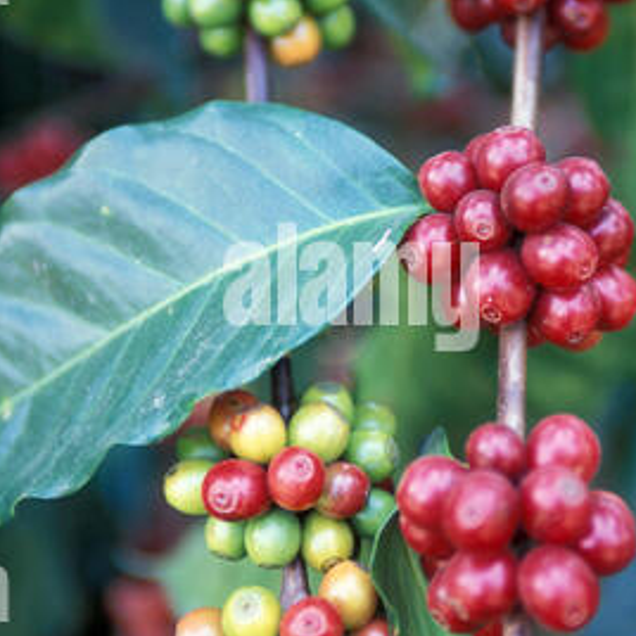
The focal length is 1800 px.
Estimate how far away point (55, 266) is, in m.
0.363
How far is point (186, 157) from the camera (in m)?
0.370
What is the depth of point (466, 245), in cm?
34.8
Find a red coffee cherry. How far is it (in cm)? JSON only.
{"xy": [558, 587], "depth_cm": 29.5}
